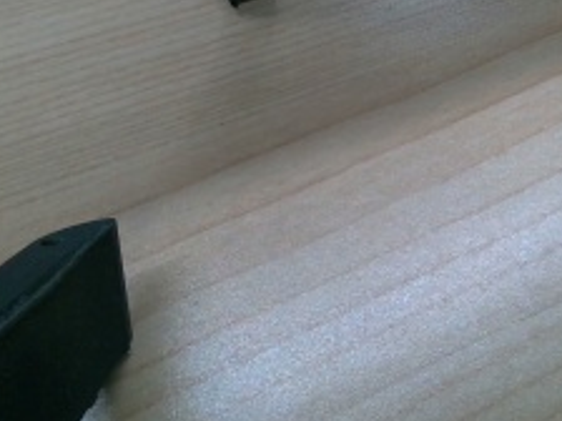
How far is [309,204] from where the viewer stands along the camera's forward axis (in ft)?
0.301

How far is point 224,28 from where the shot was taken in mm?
110

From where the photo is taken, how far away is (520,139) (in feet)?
0.307

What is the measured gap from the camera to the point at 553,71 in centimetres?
9.9

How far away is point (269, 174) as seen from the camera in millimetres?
95
